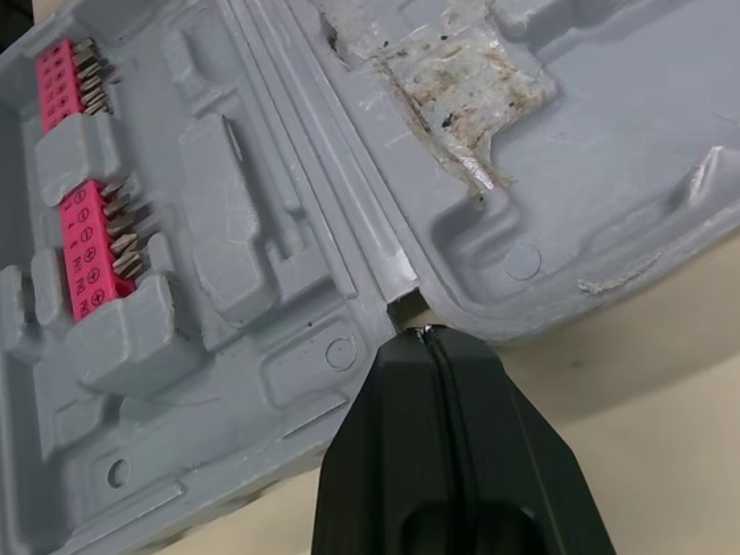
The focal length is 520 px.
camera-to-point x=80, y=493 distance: 0.14 meters
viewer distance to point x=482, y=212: 0.12 meters
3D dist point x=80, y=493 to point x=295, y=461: 0.08 meters
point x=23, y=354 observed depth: 0.16 meters
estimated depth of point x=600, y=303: 0.10 meters
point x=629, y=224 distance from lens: 0.11 meters
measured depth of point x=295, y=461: 0.11 meters
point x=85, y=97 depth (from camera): 0.19 meters
